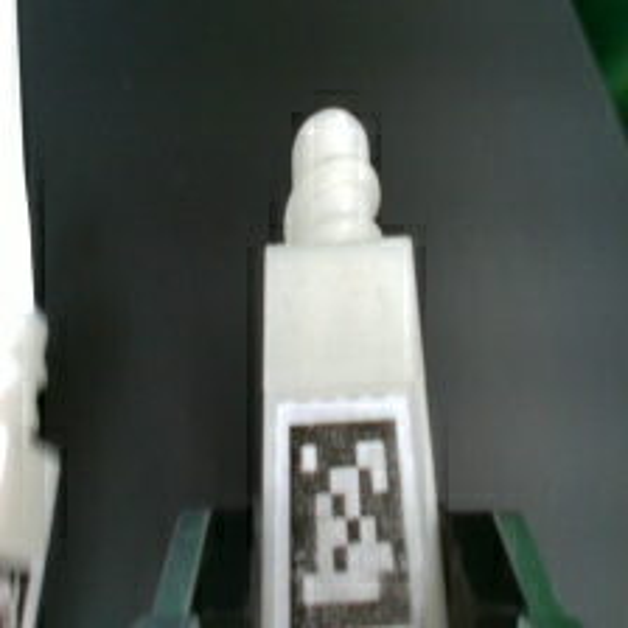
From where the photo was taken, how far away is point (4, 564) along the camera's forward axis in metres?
0.132

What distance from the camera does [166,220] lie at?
0.176m

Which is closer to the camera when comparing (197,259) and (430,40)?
(197,259)

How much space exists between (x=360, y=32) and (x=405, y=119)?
0.031 m

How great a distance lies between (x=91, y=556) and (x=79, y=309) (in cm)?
5.1

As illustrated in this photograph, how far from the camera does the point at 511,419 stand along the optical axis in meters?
0.164

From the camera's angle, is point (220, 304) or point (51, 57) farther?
point (51, 57)

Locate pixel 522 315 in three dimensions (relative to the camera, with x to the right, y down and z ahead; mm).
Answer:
(79, 1, 172)

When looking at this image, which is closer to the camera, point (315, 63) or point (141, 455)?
point (141, 455)

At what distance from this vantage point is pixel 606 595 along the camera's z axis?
152mm

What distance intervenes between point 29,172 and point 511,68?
203mm

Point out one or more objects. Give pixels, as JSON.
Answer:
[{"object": "small white leg", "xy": [343, 337]}]

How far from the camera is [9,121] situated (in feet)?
0.598

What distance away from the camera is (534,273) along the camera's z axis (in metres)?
0.176

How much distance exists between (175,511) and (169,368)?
29 mm

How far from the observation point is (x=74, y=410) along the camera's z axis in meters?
0.159

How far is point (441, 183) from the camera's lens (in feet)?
0.599

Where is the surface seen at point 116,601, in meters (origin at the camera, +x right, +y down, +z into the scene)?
(-0.066, 0.054, 0.146)
